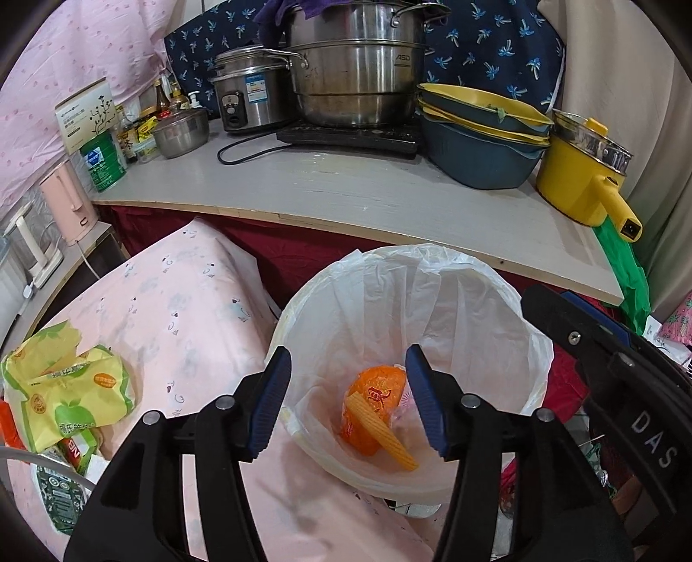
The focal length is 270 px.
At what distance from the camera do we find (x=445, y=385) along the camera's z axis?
0.09 metres

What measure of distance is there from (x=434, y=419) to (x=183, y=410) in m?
0.23

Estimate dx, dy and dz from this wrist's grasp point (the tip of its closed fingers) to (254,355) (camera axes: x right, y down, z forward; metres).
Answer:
(-0.086, 0.034, 0.100)

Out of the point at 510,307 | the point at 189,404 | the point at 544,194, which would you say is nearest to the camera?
the point at 189,404

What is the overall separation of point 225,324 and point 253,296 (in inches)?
4.81

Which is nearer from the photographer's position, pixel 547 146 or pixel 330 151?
pixel 547 146

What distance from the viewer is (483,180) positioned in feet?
1.15

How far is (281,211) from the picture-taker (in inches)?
13.14

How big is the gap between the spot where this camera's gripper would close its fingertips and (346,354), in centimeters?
25.4

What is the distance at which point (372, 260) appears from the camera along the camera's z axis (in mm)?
291

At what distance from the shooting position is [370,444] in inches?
13.22

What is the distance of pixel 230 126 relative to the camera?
58.2cm

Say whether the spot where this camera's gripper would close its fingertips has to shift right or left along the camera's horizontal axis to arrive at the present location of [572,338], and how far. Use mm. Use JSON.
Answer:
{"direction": "right", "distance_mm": 91}

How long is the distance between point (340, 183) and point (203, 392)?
0.33 m

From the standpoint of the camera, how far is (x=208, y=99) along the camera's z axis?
0.83 metres

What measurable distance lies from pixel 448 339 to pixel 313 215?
23.9 cm

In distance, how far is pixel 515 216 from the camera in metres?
0.32

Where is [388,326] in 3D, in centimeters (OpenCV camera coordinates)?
(5.8, 6.4, 36.7)

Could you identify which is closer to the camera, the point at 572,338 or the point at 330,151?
the point at 572,338

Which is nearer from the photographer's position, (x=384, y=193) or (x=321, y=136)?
(x=384, y=193)

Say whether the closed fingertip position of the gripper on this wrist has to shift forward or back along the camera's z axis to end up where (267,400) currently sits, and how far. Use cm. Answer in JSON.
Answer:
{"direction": "back", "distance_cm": 4.7}

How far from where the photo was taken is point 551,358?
0.592 ft

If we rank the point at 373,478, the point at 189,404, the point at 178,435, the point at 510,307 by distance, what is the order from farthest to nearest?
the point at 510,307 > the point at 189,404 > the point at 373,478 > the point at 178,435

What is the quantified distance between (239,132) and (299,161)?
0.32m

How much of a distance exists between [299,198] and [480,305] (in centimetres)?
27.3

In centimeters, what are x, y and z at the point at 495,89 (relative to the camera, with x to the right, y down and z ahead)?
(37.1, -47.9, 45.8)

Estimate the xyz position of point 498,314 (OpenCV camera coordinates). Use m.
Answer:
(0.162, 0.037, 0.252)
